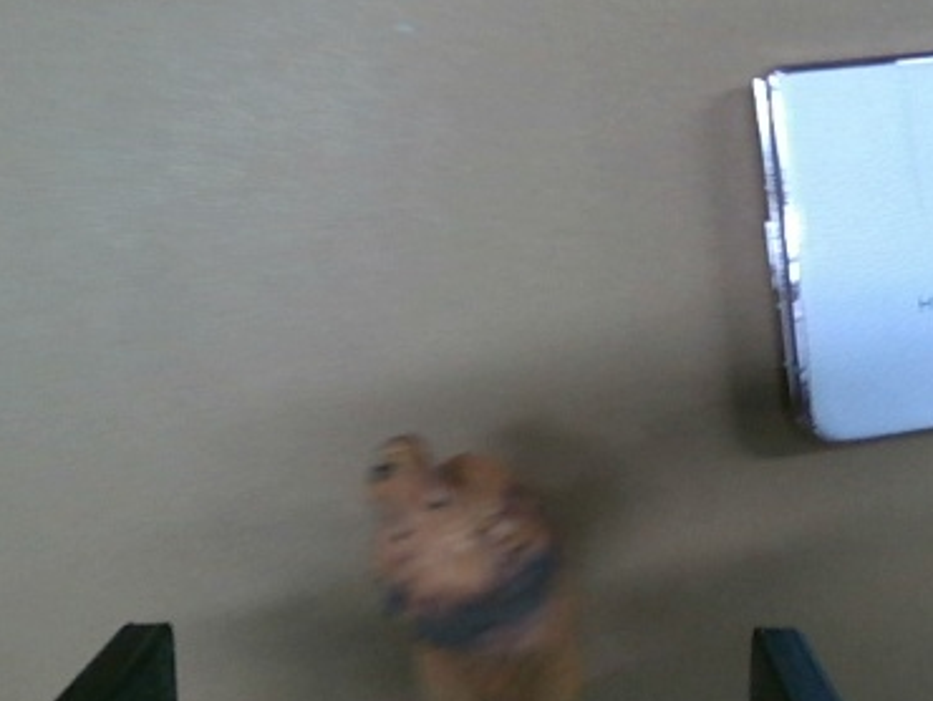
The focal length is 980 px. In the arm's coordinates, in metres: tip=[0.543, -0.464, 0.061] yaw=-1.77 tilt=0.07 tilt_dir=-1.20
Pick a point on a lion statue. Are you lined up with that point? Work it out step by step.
Lion statue: at (482, 677)
Going straight down, the gripper lands at: (466, 613)
Offset right in the picture ≈ 0.002 m
Offset up in the picture ≈ -0.016 m
Picture right, in the arm's axes = (cos(yaw), sin(yaw)) = (cos(-1.77), sin(-1.77)) = (-0.198, -0.980)
Picture up, in the arm's axes = (-sin(yaw), cos(yaw)) = (0.980, -0.198)
Move = offset right × picture right + offset up × picture up = 0.002 × (-0.198, -0.980) + (-0.016) × (0.980, -0.198) = (-0.016, 0.001) m
New position = tip + move = (0.543, -0.464) + (-0.016, 0.001) = (0.527, -0.463) m
Length of the move = √((-0.016)² + 0.001²) = 0.016 m
Lined up (within 0.02 m)? 0.016 < 0.02, so yes
